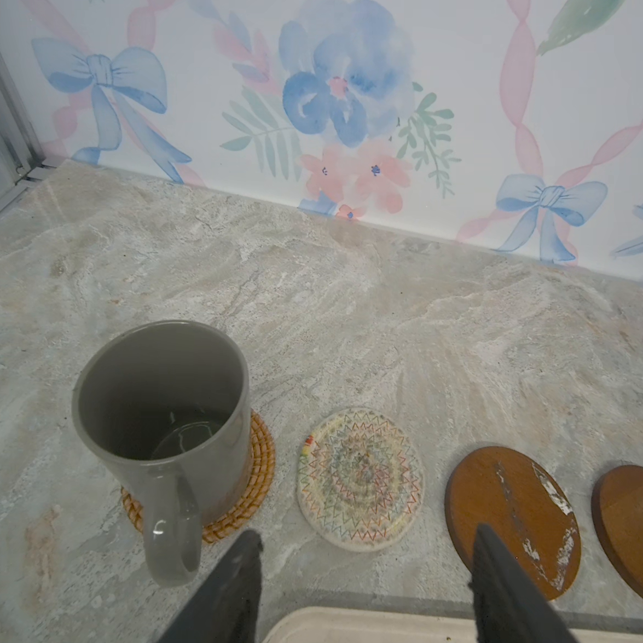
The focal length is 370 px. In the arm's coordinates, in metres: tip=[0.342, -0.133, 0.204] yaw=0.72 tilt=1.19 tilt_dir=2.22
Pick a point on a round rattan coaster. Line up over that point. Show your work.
Round rattan coaster: pixel (261, 477)
Where the gripper would land: (300, 627)
Offset right in the picture ≈ -0.039 m
Offset up in the picture ≈ 0.086 m
Picture right, in the arm's axes = (cos(yaw), sin(yaw)) = (cos(0.72), sin(0.72)) = (0.752, 0.659)
Picture up, in the arm's axes = (-sin(yaw), cos(yaw)) = (-0.659, 0.752)
Move = offset right × picture right + offset up × picture up = -0.039 × (0.752, 0.659) + 0.086 × (-0.659, 0.752) = (-0.086, 0.039) m
New position = tip + move = (0.342, -0.133) + (-0.086, 0.039) = (0.256, -0.094) m
Distance to move = √((-0.086)² + 0.039²) = 0.094 m
Already lined up (within 0.02 m)? 0.094 ≥ 0.02, so no
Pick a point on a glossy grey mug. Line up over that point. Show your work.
Glossy grey mug: pixel (162, 416)
Where the gripper would land: (300, 627)
Offset right in the picture ≈ -0.109 m
Offset up in the picture ≈ 0.106 m
Picture right, in the arm's axes = (cos(yaw), sin(yaw)) = (cos(0.72), sin(0.72)) = (0.752, 0.659)
Picture up, in the arm's axes = (-sin(yaw), cos(yaw)) = (-0.659, 0.752)
Move = offset right × picture right + offset up × picture up = -0.109 × (0.752, 0.659) + 0.106 × (-0.659, 0.752) = (-0.152, 0.008) m
New position = tip + move = (0.342, -0.133) + (-0.152, 0.008) = (0.190, -0.125) m
Distance to move = √((-0.152)² + 0.008²) = 0.152 m
Already lined up (within 0.02 m)? 0.152 ≥ 0.02, so no
